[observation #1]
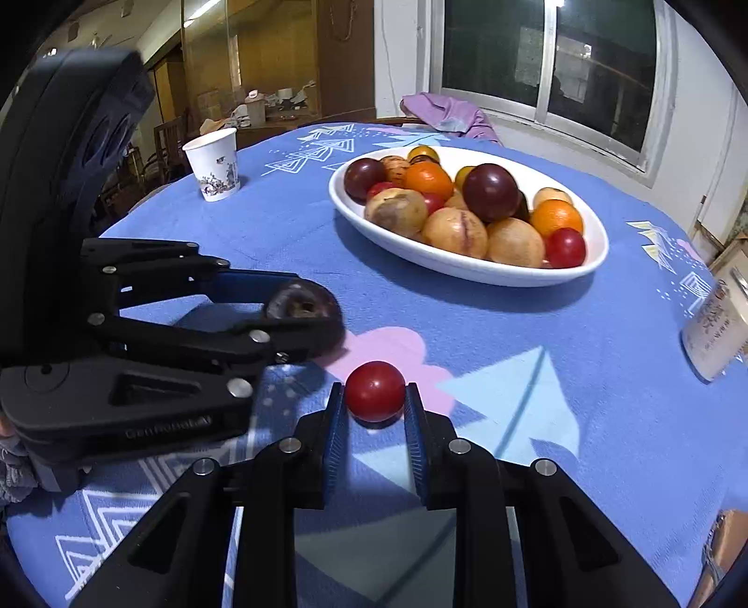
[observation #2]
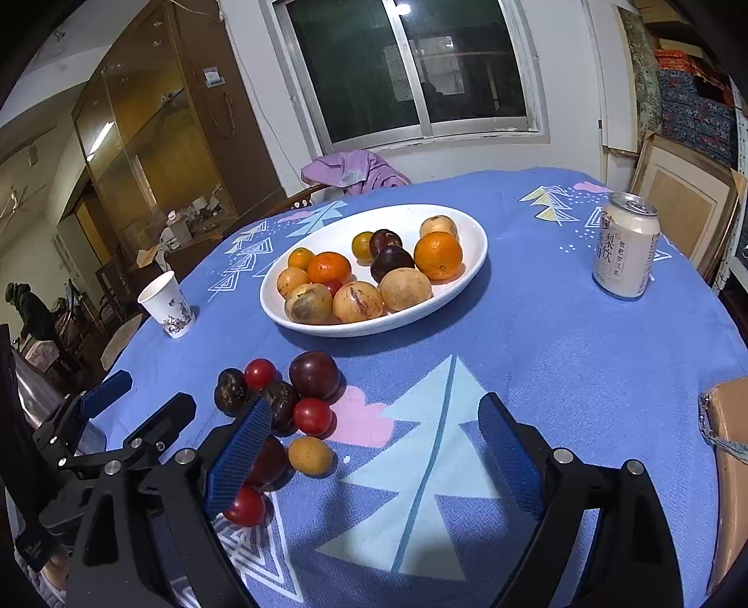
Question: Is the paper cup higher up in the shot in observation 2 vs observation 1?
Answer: no

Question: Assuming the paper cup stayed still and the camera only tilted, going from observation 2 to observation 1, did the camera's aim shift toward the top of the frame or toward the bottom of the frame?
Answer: toward the bottom of the frame

